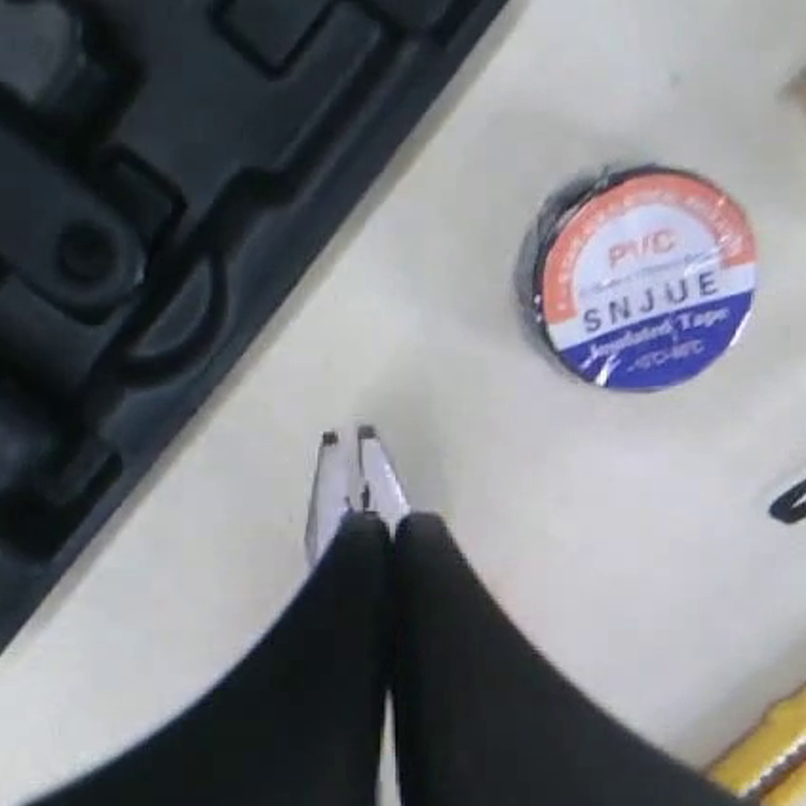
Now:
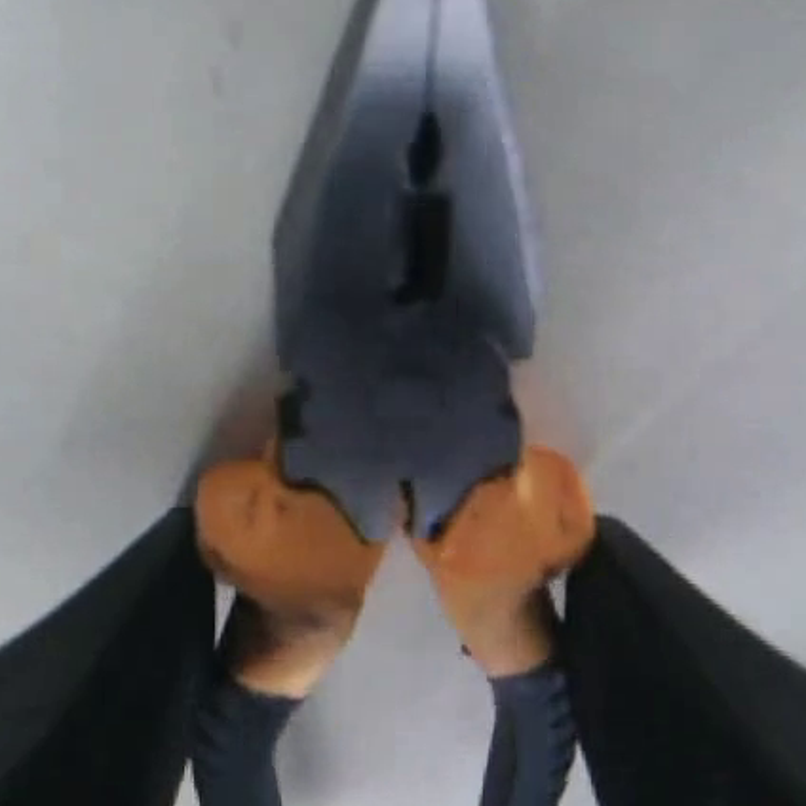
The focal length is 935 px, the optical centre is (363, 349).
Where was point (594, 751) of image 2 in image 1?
on the gripper
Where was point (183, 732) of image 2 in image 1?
on the gripper
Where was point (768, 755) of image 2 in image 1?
on the gripper
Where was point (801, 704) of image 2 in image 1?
on the gripper
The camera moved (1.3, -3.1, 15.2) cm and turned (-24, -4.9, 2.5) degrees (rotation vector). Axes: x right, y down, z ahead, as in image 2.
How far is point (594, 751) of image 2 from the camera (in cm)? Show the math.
Same point in image 1: it moves with the camera, so can't triangulate
Estimated depth ≈ 10.5 cm
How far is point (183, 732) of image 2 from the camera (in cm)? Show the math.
Same point in image 1: it moves with the camera, so can't triangulate
Estimated depth ≈ 10.5 cm
